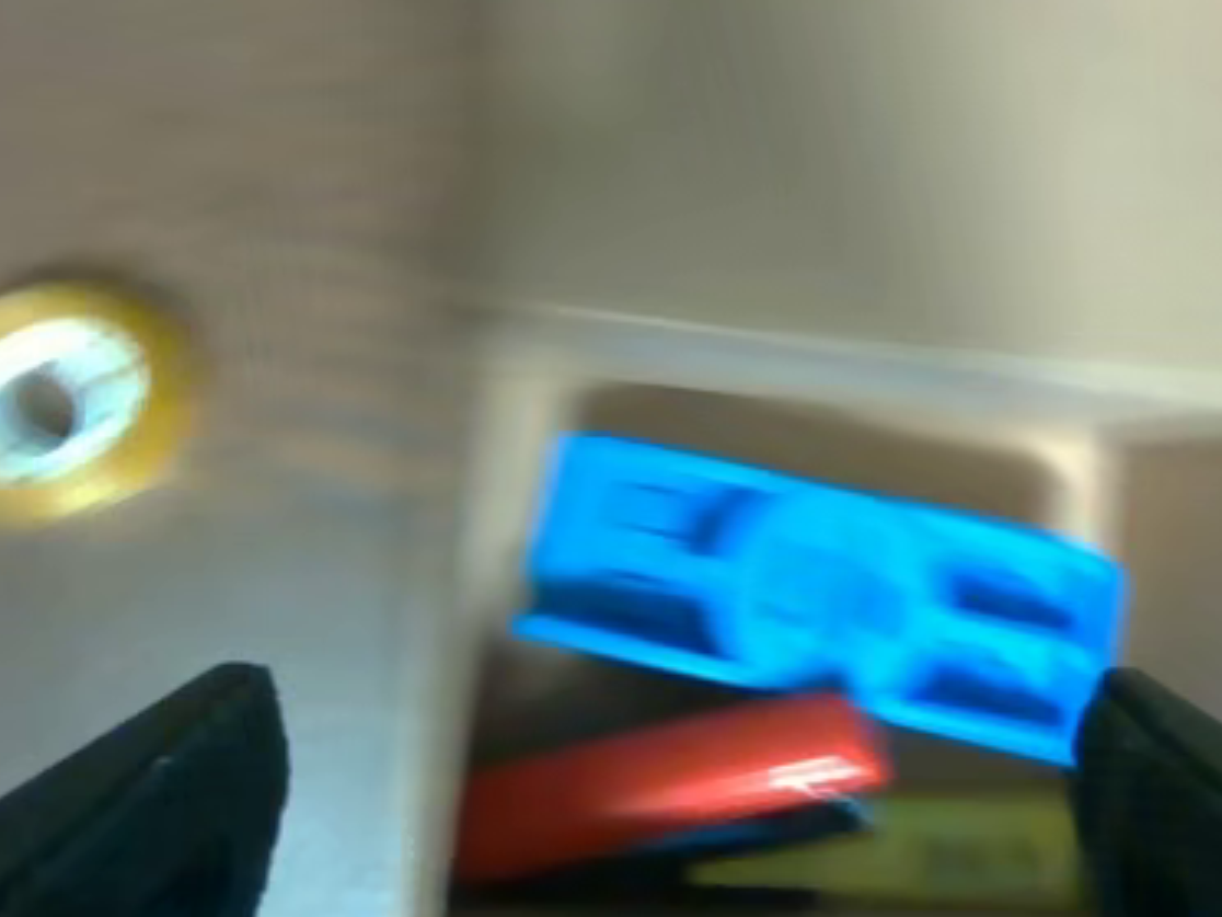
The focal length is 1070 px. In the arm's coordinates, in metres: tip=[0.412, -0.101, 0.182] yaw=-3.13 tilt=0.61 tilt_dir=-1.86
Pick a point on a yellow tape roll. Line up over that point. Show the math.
Yellow tape roll: at (47, 396)
Where the gripper would land: (525, 568)
Gap right in the image ≈ -0.119 m
Gap up in the image ≈ 0.041 m
Image right, in the arm's axes = (cos(yaw), sin(yaw)) = (cos(-3.13), sin(-3.13)) = (-1.000, -0.012)
Image up, in the arm's axes = (-sin(yaw), cos(yaw)) = (0.012, -1.000)
Move = gap right * image right + gap up * image up = -0.119 * (-1.000, -0.012) + 0.041 * (0.012, -1.000) = (0.119, -0.040) m
Goal = tip + move = (0.412, -0.101) + (0.119, -0.040) = (0.531, -0.141) m
Length of the move = sqrt(0.119^2 + (-0.040)^2) = 0.126 m
Lined up before the move (within 0.02 m)? 0.126 >= 0.02, so no
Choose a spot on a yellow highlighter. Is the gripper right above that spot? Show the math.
Yellow highlighter: at (950, 852)
Where the gripper would land: (525, 568)
Gap right in the image ≈ 0.111 m
Gap up in the image ≈ -0.073 m
Image right, in the arm's axes = (cos(yaw), sin(yaw)) = (cos(-3.13), sin(-3.13)) = (-1.000, -0.012)
Image up, in the arm's axes = (-sin(yaw), cos(yaw)) = (0.012, -1.000)
Move = gap right * image right + gap up * image up = 0.111 * (-1.000, -0.012) + (-0.073) * (0.012, -1.000) = (-0.112, 0.072) m
Goal = tip + move = (0.412, -0.101) + (-0.112, 0.072) = (0.300, -0.029) m
Length of the move = sqrt((-0.112)^2 + 0.072^2) = 0.133 m
Lined up (within 0.02 m)? 0.133 >= 0.02, so no
